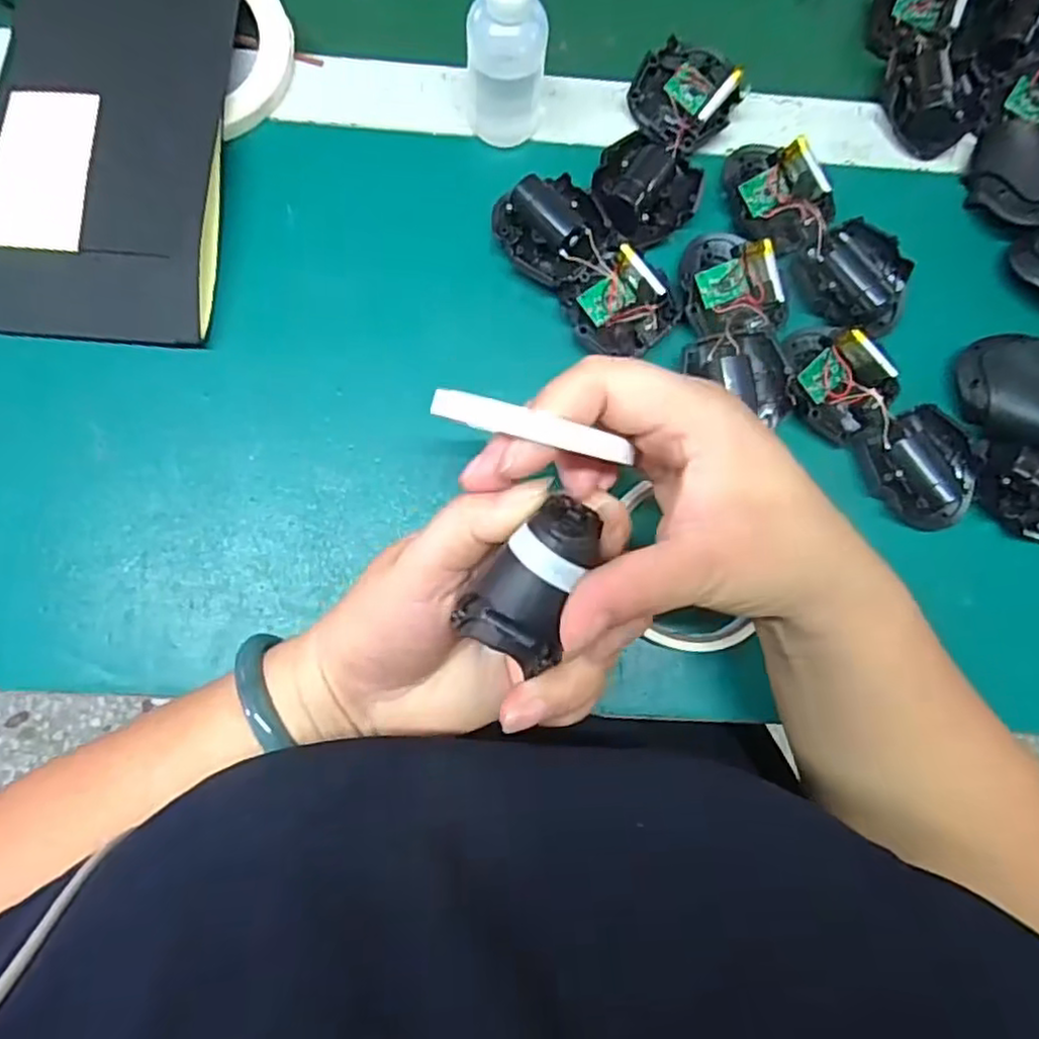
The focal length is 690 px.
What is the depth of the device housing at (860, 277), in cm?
35.7
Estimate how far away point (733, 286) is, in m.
0.34
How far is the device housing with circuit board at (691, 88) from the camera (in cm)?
36.4
